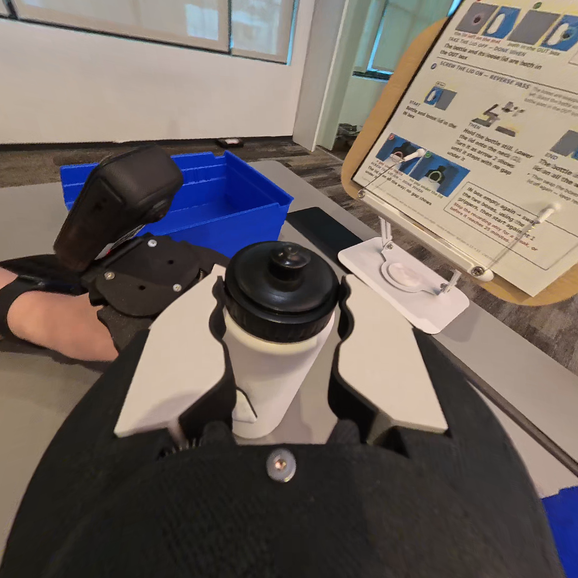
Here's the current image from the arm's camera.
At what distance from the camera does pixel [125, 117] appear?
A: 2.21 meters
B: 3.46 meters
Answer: A: 2.21 meters
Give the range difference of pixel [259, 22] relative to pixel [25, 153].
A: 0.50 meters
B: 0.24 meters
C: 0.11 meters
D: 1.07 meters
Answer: A: 0.50 meters
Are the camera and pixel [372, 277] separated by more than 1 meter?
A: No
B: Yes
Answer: A: No
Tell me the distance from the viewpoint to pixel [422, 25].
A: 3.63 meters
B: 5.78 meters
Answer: A: 3.63 meters
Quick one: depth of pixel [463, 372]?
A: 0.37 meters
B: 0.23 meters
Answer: A: 0.37 meters
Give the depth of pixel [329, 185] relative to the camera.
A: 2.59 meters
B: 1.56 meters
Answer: A: 2.59 meters
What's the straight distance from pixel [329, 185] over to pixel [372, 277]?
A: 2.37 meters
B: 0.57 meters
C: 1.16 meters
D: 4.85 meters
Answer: A: 2.37 meters
